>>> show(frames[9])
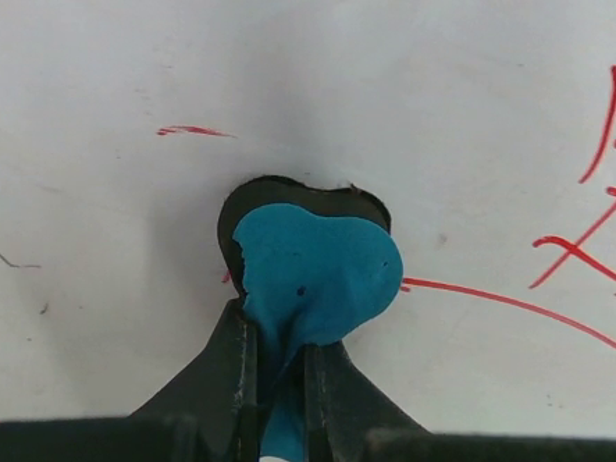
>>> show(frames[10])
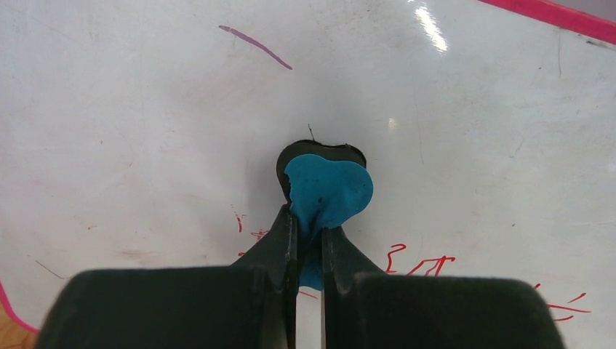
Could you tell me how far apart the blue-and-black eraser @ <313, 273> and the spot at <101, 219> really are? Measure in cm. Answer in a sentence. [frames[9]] The direct distance between the blue-and-black eraser @ <313, 273> and the spot at <101, 219> works out to 5 cm.
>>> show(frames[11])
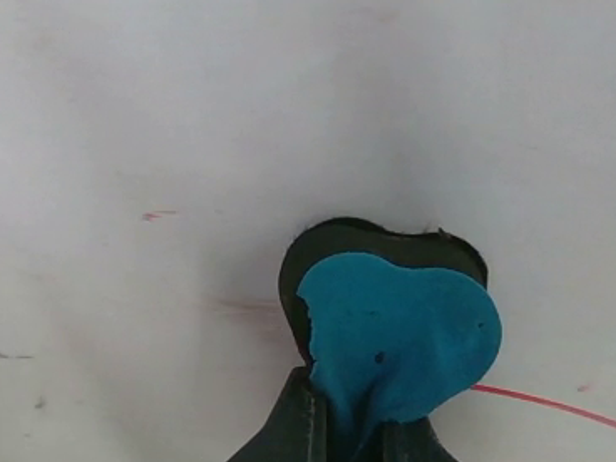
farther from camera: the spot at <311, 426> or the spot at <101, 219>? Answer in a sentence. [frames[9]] When the spot at <311, 426> and the spot at <101, 219> are compared by camera distance, the farther is the spot at <101, 219>.
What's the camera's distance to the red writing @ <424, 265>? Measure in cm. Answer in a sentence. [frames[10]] The distance between the camera and the red writing @ <424, 265> comes out to 16 cm.
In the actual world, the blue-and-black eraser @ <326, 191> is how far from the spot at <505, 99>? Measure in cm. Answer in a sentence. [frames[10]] Between the blue-and-black eraser @ <326, 191> and the spot at <505, 99>, the distance is 8 cm.
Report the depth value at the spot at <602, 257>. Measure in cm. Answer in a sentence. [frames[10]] The spot at <602, 257> appears at a camera distance of 15 cm.
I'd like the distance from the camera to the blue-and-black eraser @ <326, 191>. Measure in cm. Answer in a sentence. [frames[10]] By my estimate, the blue-and-black eraser @ <326, 191> is 12 cm from the camera.
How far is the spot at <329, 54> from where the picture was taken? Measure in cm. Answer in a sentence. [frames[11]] The camera depth at the spot at <329, 54> is 13 cm.
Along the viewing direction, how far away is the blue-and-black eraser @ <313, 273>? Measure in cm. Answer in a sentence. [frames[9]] The blue-and-black eraser @ <313, 273> is at a depth of 12 cm.
